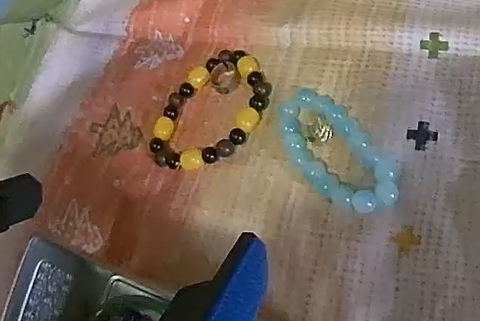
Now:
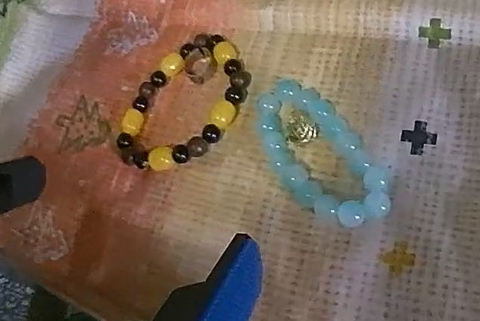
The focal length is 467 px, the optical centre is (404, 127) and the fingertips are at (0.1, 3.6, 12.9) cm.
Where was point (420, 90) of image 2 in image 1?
[422, 94]
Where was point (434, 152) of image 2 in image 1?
[436, 147]
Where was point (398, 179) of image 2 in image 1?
[404, 171]
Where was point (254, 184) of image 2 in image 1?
[277, 178]
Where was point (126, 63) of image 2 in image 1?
[155, 76]
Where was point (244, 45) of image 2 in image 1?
[264, 59]
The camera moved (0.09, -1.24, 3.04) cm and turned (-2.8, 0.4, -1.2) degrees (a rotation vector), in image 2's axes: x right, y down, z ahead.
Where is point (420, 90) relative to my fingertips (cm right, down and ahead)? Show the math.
Match in image 1: (422, 94)
Lens distortion: small
Corrected for the turn = (422, 94) rotated by (2.8, -0.4, 1.2) degrees = (420, 71)
Shift in y = 71 - 90 = -19 px
Pixels from centre = 71 - 127 = -56 px
Depth = (focal length * move down - pixels from centre * move ahead) / shift = (467 * (-1.24) - (-56) * 3.04) / (-19) = (-579.08 - (-170.24)) / (-19) = -408.84 / (-19) = 21.5 cm
Right of the camera = (x - centre x) * depth / focal length = (420 - 404) * 21.5 / 467 = 0.7 cm
Down from the camera = (y - centre y) * depth / focal length = (90 - 127) * 21.5 / 467 = -1.7 cm
Offset = (right, down, depth) - fingertips = (0.7, -1.7, 21.5) - (0.1, 3.6, 12.9) = (0.6, -5.3, 8.6) cm
Would the fingertips close on that exact spot? no
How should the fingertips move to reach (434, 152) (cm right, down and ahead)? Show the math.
Match in image 1: (436, 147)
Lens distortion: small
Corrected for the turn = (436, 147) rotated by (2.8, -0.4, 1.2) degrees = (433, 125)
Shift in y = 125 - 152 = -27 px
Pixels from centre = 125 - 127 = -2 px
Depth = (focal length * move down - pixels from centre * move ahead) / shift = (467 * (-1.24) - (-2) * 3.04) / (-27) = (-579.08 - (-6.08)) / (-27) = -573 / (-27) = 21.2 cm
Right of the camera = (x - centre x) * depth / focal length = (434 - 404) * 21.2 / 467 = 1.4 cm
Down from the camera = (y - centre y) * depth / focal length = (152 - 127) * 21.2 / 467 = 1.1 cm
Offset = (right, down, depth) - fingertips = (1.4, 1.1, 21.2) - (0.1, 3.6, 12.9) = (1.3, -2.5, 8.3) cm
Would the fingertips close on that exact spot? no
